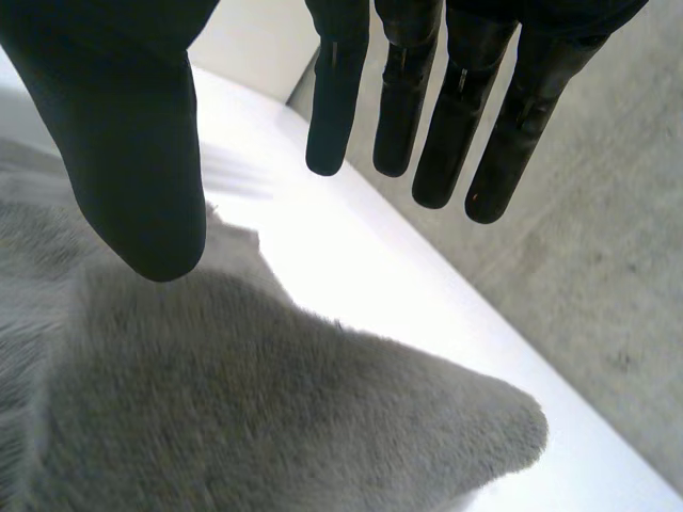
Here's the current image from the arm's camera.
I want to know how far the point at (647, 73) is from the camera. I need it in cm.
Roughly 53.6 cm.
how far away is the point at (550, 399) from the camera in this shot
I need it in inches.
Roughly 19.4 in.
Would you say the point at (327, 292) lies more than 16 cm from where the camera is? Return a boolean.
True
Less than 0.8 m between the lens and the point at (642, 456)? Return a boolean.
True
